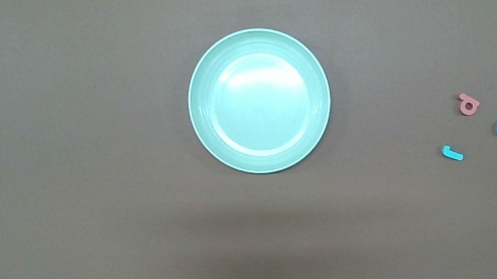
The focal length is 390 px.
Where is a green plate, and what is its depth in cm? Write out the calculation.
Pixel: (259, 100)
Edges: (259, 28), (259, 173)
Size in the image = 173 − 28 = 145 px
Physical size ≈ 19.9 cm
Depth = focal length × physical size ÷ size in the image = 390 × 19.9 ÷ 145 = 53.5 cm
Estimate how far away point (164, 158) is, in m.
0.58
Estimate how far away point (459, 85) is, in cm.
56.6
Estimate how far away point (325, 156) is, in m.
0.58
